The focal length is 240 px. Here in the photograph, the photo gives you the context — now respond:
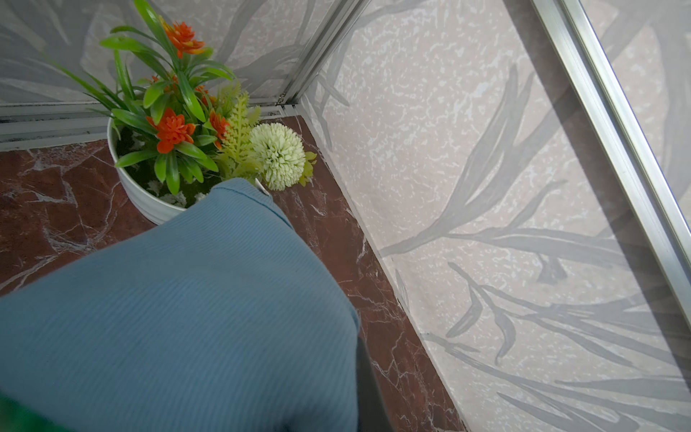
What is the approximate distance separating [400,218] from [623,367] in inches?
15.12

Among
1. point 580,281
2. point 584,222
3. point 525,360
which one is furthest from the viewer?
point 525,360

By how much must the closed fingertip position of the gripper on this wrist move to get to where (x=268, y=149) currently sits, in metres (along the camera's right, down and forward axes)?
(-0.074, -0.110, 0.142)

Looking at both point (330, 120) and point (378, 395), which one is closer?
point (378, 395)

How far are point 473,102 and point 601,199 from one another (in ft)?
0.657

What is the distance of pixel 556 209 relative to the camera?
1.115ft

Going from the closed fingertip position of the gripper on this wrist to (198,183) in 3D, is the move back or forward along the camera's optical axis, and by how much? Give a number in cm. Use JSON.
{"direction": "forward", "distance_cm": 15.5}

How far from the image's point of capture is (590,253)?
33.4 cm

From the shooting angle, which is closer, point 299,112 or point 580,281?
point 580,281

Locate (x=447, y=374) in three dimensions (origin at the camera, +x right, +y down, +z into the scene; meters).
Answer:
(0.237, 0.345, 0.557)

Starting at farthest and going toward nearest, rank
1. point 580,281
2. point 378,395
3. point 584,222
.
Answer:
point 580,281
point 584,222
point 378,395

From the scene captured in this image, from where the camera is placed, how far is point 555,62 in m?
0.292

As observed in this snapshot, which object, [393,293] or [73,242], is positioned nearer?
[73,242]

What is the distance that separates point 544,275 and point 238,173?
45.6 cm

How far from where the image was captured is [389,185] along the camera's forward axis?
0.489m

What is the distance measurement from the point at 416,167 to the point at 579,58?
23.3cm

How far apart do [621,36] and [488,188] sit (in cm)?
19.8

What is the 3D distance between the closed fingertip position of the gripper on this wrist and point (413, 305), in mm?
501

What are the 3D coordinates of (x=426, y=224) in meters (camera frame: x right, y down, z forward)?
(0.159, 0.017, 0.469)

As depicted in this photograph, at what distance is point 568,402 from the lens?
1.373 ft

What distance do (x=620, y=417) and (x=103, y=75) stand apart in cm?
87.4

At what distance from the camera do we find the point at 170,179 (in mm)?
188

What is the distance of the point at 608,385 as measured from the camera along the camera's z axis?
0.373 m

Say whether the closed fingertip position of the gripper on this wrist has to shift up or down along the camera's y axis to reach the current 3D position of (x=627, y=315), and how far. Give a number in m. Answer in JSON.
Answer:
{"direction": "down", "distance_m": 0.080}

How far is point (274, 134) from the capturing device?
24.1cm

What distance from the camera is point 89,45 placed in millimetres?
273

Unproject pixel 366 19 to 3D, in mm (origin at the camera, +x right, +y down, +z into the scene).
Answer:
(38, -306, 405)
